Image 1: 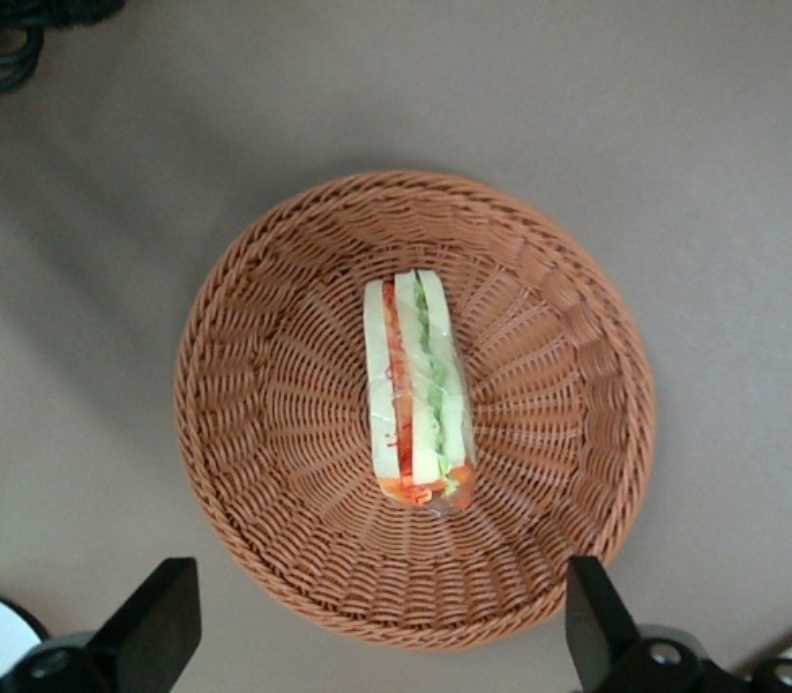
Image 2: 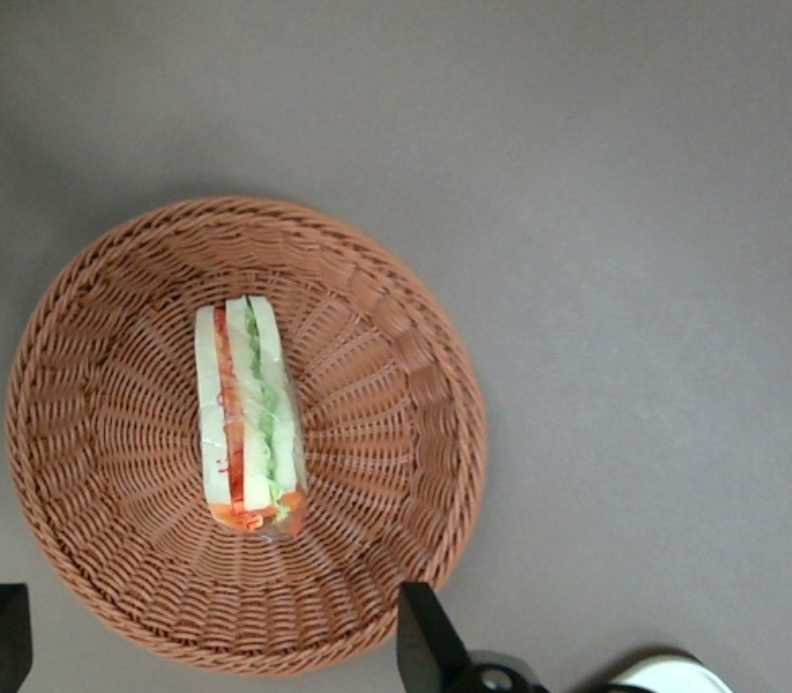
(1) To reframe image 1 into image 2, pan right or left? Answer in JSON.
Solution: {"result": "right"}
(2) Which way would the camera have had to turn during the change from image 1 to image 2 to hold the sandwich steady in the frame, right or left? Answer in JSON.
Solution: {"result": "left"}
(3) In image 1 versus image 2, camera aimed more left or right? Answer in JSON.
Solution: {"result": "left"}
